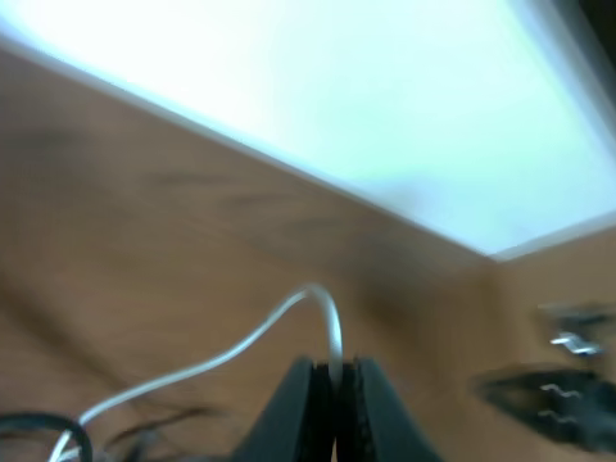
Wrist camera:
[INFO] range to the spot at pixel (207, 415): 41.0 cm
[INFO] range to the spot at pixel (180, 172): 48.4 cm
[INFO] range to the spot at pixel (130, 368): 37.8 cm
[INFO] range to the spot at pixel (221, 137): 54.5 cm
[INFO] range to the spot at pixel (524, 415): 35.3 cm
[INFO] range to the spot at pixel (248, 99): 50.1 cm
